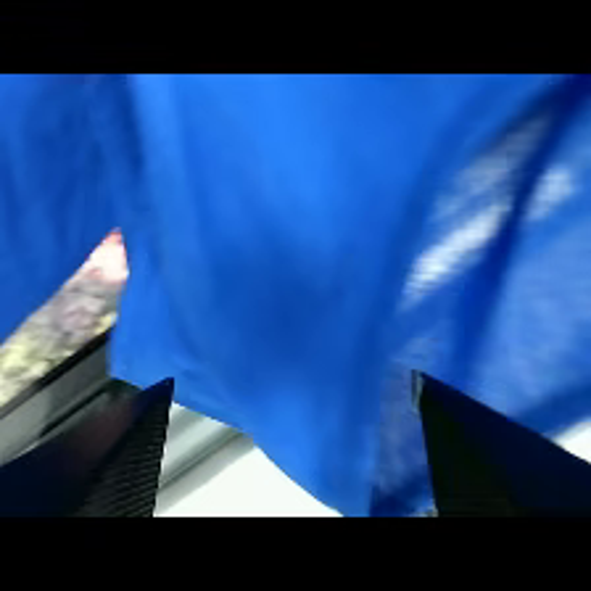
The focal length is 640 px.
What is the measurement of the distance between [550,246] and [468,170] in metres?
0.046

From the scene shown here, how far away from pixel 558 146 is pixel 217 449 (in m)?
0.166

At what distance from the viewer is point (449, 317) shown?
9.34 inches

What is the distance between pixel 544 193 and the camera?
21.8cm

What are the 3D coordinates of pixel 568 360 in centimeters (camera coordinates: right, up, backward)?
(11.7, -2.2, -25.2)

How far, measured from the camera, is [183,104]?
0.189 m

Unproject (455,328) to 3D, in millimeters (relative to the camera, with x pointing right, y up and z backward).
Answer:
(68, -9, -240)

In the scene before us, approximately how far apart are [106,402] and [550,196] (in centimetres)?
17.5

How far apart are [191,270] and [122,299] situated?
0.092 feet

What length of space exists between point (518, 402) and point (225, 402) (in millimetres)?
120

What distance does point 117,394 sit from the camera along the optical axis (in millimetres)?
237

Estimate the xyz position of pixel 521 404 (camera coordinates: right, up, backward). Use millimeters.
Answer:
(100, -41, -259)

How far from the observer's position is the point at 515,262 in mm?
230

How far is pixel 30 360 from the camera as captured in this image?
0.227 m

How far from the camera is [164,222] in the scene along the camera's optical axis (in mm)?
205

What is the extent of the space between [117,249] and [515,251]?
0.459ft

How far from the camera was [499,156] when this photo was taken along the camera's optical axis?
21.0cm

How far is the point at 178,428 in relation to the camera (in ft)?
0.799
